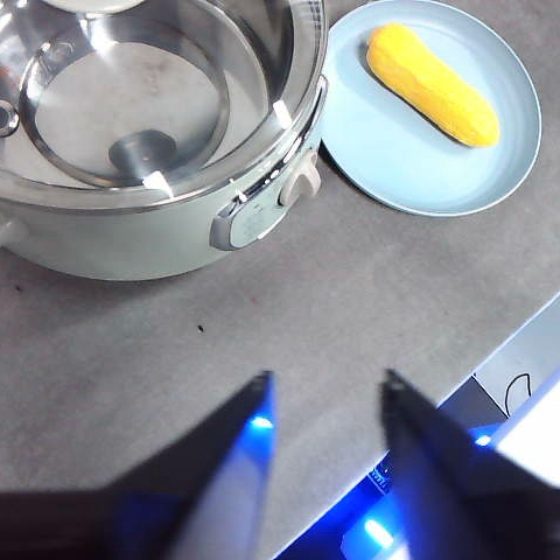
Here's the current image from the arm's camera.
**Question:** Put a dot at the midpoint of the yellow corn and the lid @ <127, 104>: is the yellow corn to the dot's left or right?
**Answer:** right

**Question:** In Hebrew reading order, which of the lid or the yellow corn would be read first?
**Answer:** the yellow corn

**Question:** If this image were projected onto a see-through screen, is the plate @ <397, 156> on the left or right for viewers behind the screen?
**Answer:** left

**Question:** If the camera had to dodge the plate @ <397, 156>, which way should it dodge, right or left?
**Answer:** left

